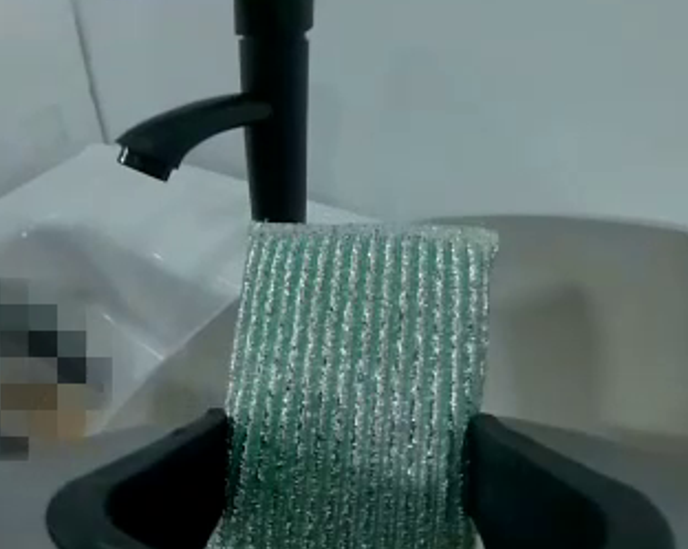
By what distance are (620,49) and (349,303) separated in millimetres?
241

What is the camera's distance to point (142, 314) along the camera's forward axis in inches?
11.42

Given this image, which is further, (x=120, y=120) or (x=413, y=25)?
(x=120, y=120)

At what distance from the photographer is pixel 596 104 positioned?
178 millimetres

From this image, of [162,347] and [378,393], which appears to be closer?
[378,393]

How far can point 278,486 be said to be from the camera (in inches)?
3.18

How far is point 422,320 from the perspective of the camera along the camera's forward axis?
9.0 centimetres

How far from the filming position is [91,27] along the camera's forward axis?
278 millimetres

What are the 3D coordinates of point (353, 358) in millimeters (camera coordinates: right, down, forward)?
(3, 23, 89)

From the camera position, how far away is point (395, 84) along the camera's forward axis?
226 mm

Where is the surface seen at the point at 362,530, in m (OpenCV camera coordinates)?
(0.005, 0.068, 0.077)

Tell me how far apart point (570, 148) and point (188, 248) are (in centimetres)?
30.4

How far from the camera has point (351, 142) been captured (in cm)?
26.3

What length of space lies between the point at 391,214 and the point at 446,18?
0.529 ft

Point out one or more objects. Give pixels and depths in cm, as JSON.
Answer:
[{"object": "green scrubber", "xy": [358, 402], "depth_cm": 8.6}]

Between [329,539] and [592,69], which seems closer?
[329,539]

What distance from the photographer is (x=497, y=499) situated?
6.7 centimetres

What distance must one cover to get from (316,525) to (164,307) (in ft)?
0.82
